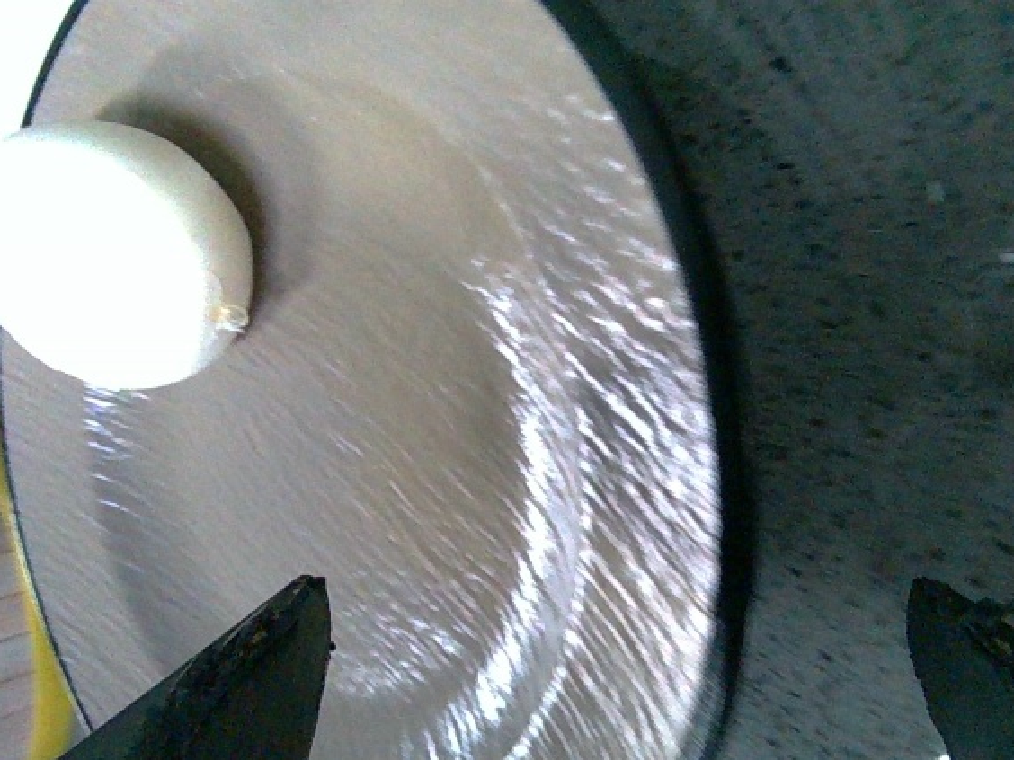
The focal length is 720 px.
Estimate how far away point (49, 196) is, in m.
0.146
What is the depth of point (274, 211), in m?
0.165
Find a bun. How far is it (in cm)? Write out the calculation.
Position in the image: (110, 250)
Opposite edges: (110, 123), (110, 388)
Size in the image = 388 - 123 = 265 px
Physical size: about 5.8 cm
Depth = focal length * physical size / size in the image = 720 * 5.8 / 265 = 15.8 cm
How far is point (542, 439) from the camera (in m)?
0.129
